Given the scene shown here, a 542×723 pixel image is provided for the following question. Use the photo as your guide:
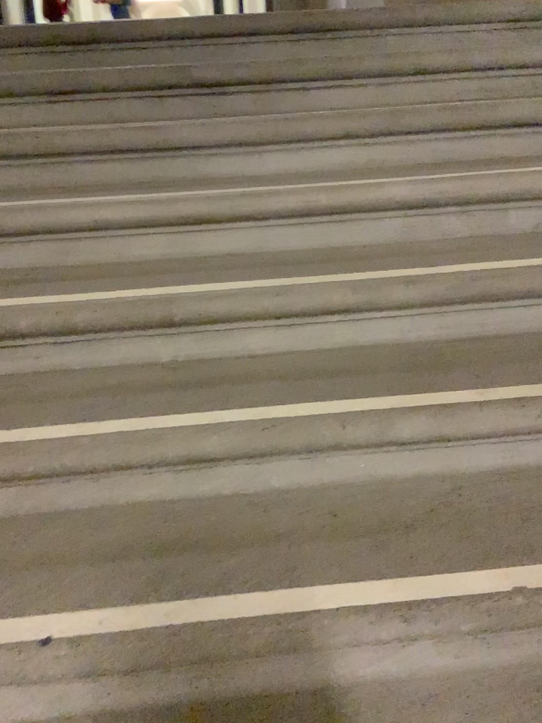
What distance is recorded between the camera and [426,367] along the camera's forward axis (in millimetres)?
1544

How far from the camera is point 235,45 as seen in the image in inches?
96.6

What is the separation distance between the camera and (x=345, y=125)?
2.20 metres

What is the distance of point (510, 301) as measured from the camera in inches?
66.1

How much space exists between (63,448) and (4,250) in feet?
2.25

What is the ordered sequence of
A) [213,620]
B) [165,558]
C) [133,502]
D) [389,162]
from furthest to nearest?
[389,162] > [133,502] > [165,558] > [213,620]

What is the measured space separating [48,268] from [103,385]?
0.39m

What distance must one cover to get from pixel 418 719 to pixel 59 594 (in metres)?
0.54

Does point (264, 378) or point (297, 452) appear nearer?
point (297, 452)

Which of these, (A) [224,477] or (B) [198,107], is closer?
(A) [224,477]

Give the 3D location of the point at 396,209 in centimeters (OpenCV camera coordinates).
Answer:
(31, -37, 191)

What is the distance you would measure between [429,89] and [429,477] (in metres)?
1.39

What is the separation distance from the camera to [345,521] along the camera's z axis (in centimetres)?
132

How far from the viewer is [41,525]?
52.3 inches

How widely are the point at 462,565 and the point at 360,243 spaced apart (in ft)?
2.81

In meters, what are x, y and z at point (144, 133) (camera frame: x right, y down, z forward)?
(-0.34, -0.62, 2.09)

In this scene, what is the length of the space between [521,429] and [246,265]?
0.69m

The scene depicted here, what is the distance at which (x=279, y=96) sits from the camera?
7.44ft

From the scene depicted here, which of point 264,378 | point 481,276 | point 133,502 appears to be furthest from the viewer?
point 481,276

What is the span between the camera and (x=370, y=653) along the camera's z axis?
1.16m

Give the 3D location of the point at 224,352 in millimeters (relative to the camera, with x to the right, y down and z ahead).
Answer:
(-96, -18, 1611)

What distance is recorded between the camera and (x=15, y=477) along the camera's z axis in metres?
1.32

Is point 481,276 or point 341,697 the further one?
point 481,276
